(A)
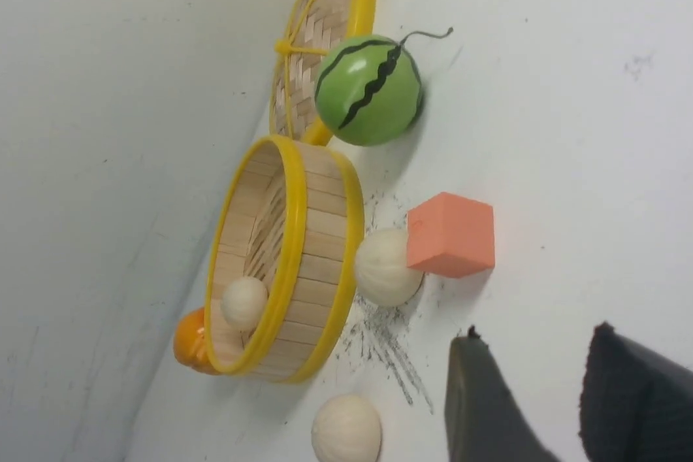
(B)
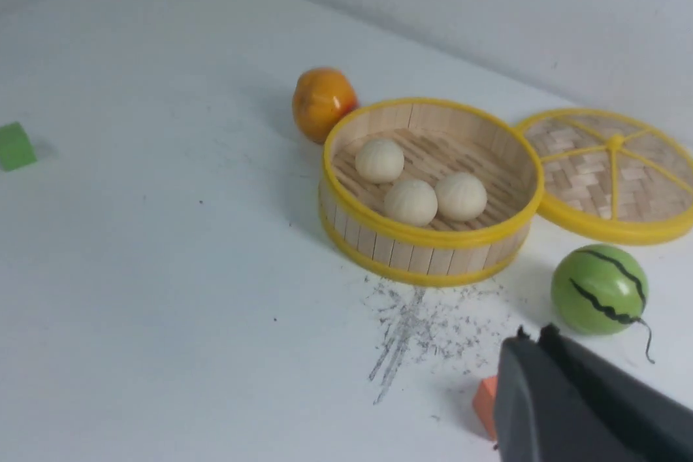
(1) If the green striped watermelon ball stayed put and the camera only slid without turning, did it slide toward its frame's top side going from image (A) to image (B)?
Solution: yes
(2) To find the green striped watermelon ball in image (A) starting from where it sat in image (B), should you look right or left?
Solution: left
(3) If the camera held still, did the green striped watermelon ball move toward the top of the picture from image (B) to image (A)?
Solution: yes
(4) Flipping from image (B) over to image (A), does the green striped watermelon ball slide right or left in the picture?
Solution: left
